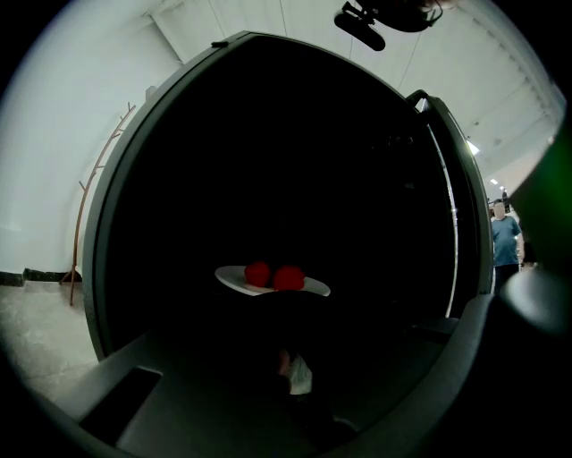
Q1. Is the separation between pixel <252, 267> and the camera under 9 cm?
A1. Nope.

